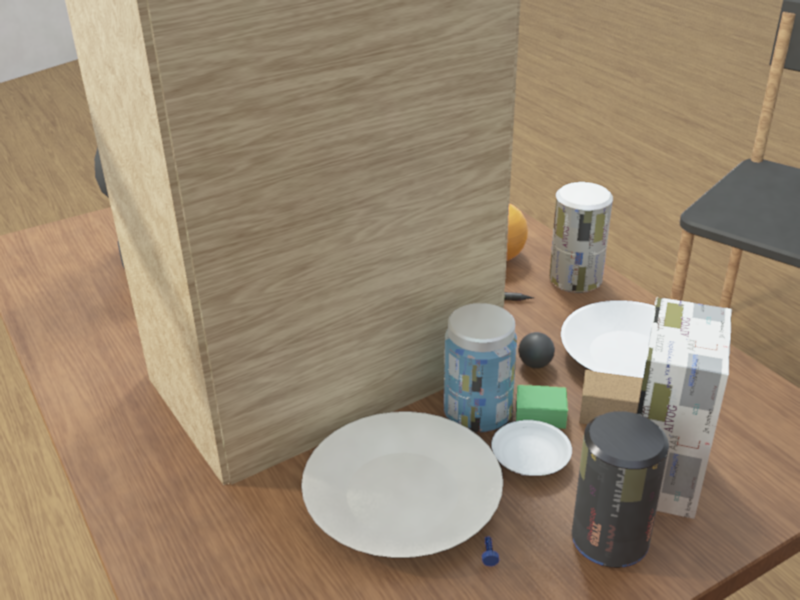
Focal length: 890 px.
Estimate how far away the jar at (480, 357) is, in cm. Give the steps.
Physical size ≈ 12.7 cm
Edge pixels: (478, 431), (482, 303)
Apparent size = sqrt((482 - 478)^2 + (431 - 303)^2) = 128 px
Depth = focal length * physical size / apparent size = 890 * 12.7 / 128 = 88.3 cm
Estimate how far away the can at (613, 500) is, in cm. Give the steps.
Physical size ≈ 13.1 cm
Edge pixels: (601, 564), (631, 413)
Apparent size = sqrt((631 - 601)^2 + (564 - 413)^2) = 154 px
Depth = focal length * physical size / apparent size = 890 * 13.1 / 154 = 75.7 cm
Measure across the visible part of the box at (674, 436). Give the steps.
Physical size ≈ 18.9 cm
Edge pixels: (661, 511), (697, 304)
Apparent size = sqrt((697 - 661)^2 + (511 - 304)^2) = 210 px
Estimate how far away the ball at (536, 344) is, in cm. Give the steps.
Physical size ≈ 3.9 cm
Edge pixels: (536, 332), (536, 368)
Apparent size = 368 - 332 = 36 px
Depth = focal length * physical size / apparent size = 890 * 3.9 / 36 = 96.4 cm
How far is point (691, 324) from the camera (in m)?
0.757
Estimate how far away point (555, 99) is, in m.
3.809
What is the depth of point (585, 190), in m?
1.062
